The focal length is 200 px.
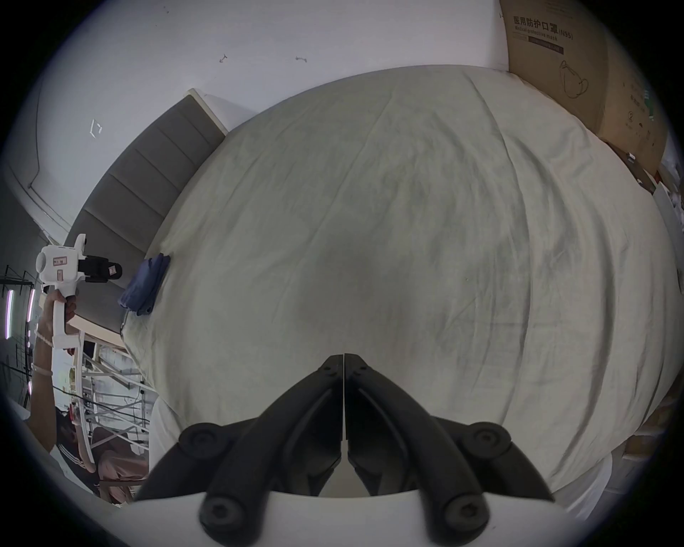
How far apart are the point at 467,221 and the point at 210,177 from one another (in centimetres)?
69.7

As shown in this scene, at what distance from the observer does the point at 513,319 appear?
120mm

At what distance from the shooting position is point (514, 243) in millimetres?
142

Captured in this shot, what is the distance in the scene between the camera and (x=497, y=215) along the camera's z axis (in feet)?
0.52

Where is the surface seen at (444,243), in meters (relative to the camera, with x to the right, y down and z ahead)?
(0.094, -0.027, 0.168)

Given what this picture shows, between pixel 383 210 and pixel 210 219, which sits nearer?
pixel 383 210

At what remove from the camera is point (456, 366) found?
4.91 inches

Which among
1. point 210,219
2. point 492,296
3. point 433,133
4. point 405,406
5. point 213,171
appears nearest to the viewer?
point 405,406

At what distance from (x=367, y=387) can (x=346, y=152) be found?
1.038 feet

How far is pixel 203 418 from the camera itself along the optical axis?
17.2cm

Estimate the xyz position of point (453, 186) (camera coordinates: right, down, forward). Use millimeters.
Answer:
(124, -98, 190)

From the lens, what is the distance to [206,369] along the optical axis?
202 millimetres

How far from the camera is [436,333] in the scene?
0.460ft

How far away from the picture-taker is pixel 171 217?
53.1cm

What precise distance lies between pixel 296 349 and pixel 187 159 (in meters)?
1.03

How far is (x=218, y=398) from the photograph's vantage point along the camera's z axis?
179mm

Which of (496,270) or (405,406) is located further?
(496,270)

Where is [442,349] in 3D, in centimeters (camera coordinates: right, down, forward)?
(7.6, 5.7, 13.4)

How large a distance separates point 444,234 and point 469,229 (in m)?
0.03

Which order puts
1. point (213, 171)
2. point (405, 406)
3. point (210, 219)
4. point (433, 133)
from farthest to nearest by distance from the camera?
point (213, 171) → point (210, 219) → point (433, 133) → point (405, 406)

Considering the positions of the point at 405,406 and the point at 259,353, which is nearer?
the point at 405,406

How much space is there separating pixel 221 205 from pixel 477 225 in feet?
1.45

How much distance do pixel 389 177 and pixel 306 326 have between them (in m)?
0.20
